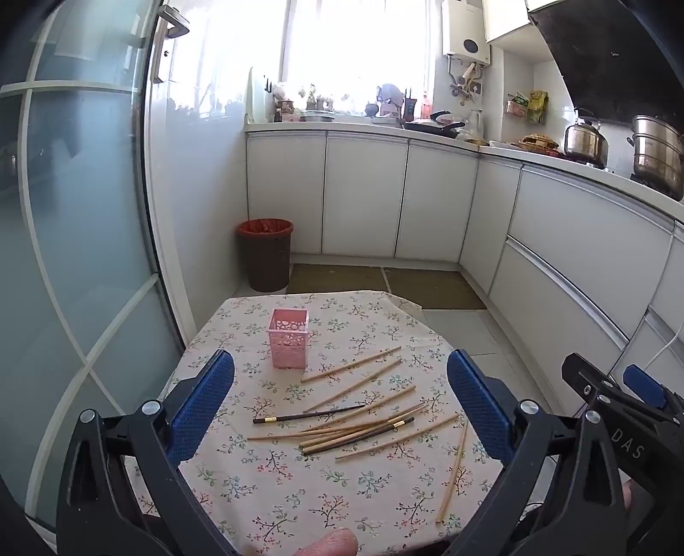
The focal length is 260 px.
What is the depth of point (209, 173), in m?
0.815
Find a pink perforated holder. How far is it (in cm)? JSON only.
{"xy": [286, 352], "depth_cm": 49.1}
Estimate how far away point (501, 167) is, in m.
0.978
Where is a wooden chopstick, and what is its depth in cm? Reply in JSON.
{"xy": [371, 358], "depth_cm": 54.9}
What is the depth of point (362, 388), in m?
0.480
